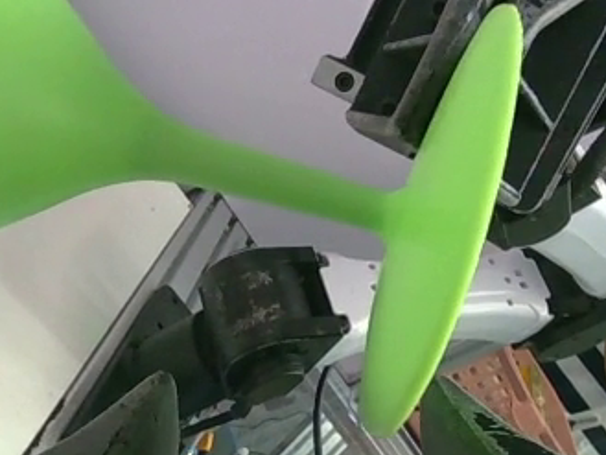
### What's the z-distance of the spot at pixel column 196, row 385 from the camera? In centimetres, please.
45.4 cm

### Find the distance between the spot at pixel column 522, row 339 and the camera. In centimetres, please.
55.9 cm

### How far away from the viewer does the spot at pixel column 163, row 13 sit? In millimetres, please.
706 mm

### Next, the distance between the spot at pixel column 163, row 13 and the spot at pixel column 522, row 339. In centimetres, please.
44.7 cm

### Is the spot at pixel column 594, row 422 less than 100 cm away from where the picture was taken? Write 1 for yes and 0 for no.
0

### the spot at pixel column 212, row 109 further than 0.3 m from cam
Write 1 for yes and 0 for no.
1

